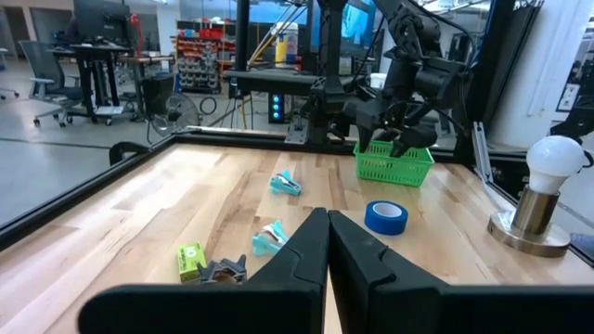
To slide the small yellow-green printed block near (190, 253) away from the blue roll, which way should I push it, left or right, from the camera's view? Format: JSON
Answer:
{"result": "left"}
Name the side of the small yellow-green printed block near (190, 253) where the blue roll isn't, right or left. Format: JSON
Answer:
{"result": "left"}
